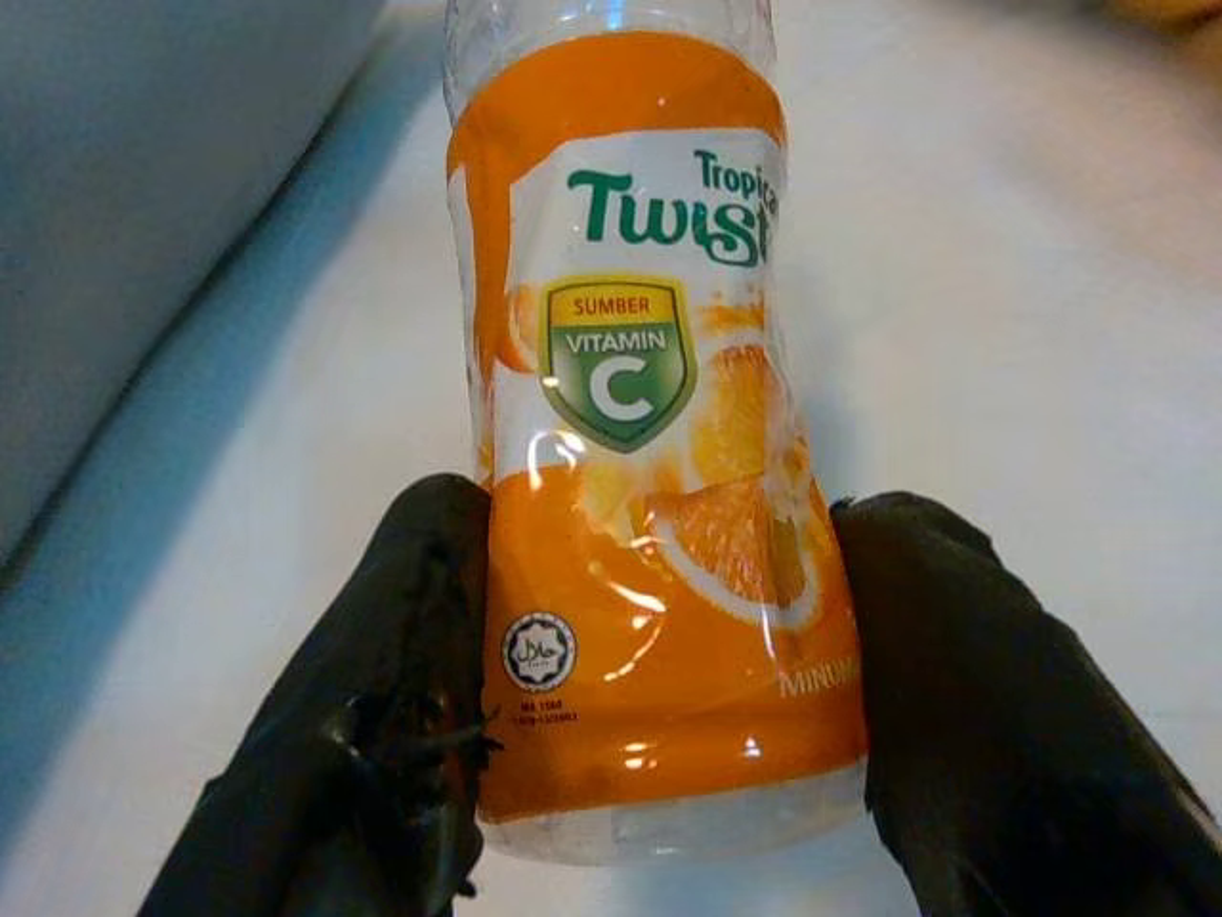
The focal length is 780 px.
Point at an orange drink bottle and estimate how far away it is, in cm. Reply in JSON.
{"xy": [650, 440], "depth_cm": 8.6}
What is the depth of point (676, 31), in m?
0.10
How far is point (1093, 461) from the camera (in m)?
0.17
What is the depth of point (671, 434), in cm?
8.7
